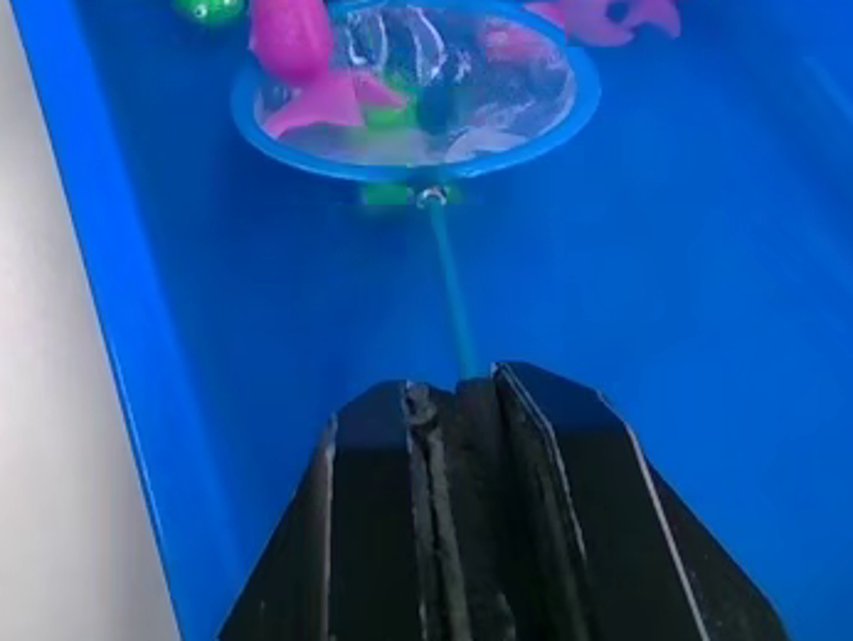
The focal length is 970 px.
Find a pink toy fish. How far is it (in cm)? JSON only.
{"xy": [294, 38], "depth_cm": 21.0}
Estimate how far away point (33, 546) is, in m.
0.191
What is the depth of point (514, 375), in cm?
8.6
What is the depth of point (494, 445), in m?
0.080
